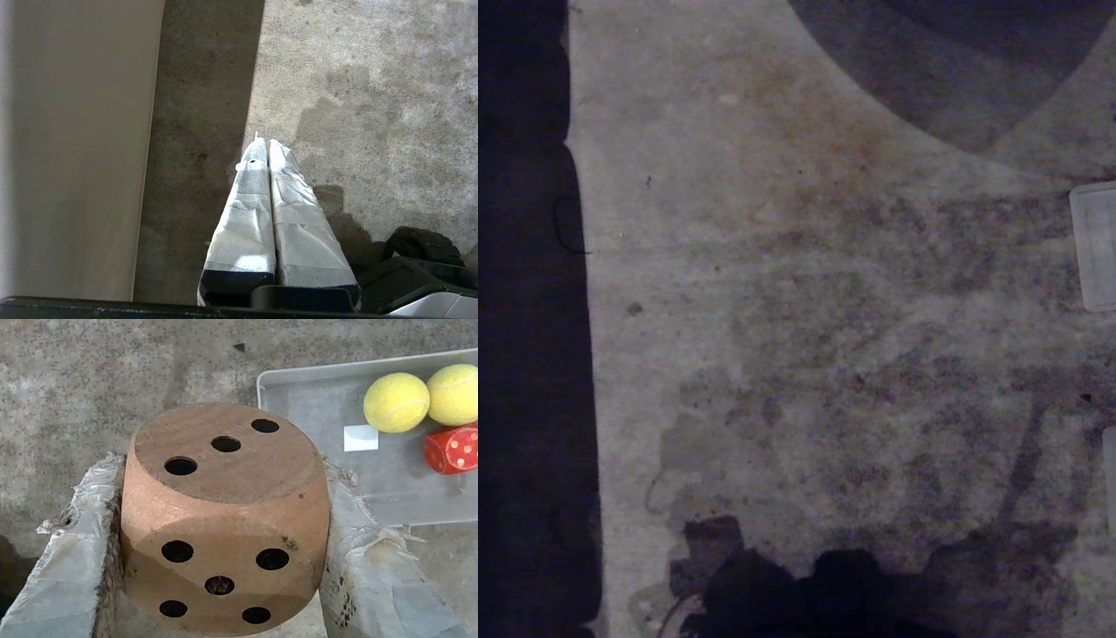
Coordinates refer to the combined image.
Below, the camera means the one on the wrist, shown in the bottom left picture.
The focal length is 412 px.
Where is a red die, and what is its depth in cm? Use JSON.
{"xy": [456, 449], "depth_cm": 44.3}
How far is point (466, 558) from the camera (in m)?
0.521
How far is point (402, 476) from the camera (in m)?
0.499
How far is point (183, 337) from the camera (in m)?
0.491
